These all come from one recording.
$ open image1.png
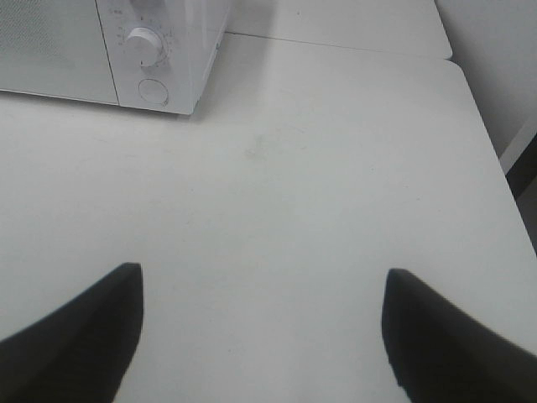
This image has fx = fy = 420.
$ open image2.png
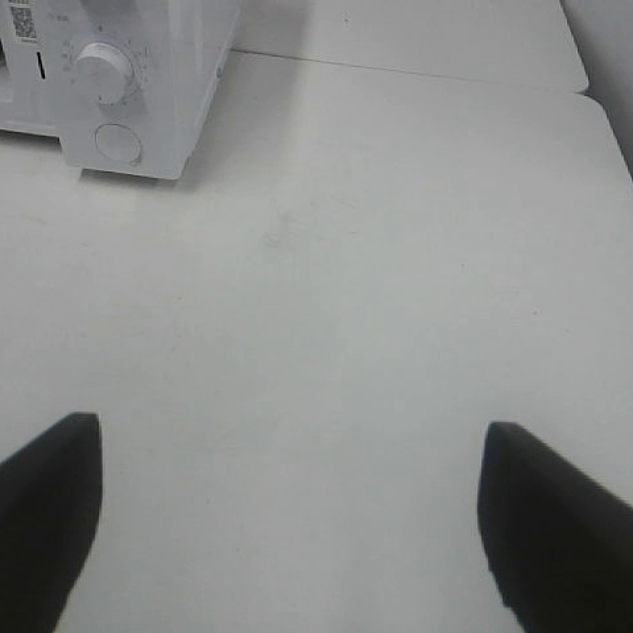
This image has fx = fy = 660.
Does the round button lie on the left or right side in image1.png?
left
